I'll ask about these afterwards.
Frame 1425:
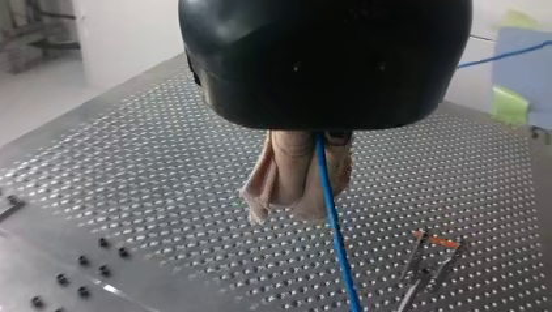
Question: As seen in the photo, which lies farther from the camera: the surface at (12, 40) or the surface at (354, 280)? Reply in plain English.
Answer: Between the surface at (12, 40) and the surface at (354, 280), the one lying at greater depth is the surface at (12, 40).

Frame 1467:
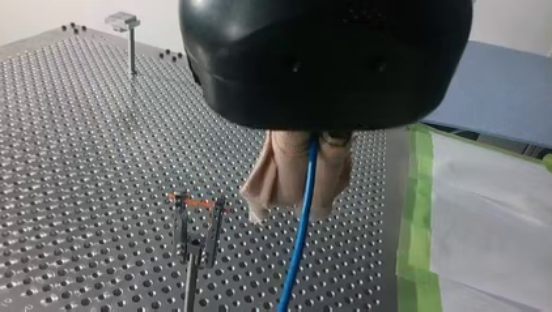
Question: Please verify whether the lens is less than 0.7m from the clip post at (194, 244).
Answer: yes

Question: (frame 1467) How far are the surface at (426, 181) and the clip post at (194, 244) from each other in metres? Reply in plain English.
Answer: The vector from the surface at (426, 181) to the clip post at (194, 244) has a length of 0.479m.

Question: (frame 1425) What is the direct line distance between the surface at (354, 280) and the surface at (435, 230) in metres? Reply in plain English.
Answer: As the crow flies, the surface at (354, 280) to the surface at (435, 230) is 0.161m.

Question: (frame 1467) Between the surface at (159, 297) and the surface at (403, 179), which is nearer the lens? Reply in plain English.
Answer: Between the surface at (159, 297) and the surface at (403, 179), the nearer to the camera turns out to be the surface at (159, 297).

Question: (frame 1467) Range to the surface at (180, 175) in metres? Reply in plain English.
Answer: In camera coordinates, the surface at (180, 175) has a depth of 0.551m.

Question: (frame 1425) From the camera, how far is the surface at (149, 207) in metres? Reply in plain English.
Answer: The range from the camera to the surface at (149, 207) is 0.529m.

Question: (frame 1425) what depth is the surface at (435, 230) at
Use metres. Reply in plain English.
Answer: Looking through the camera, the surface at (435, 230) is about 0.556m away.

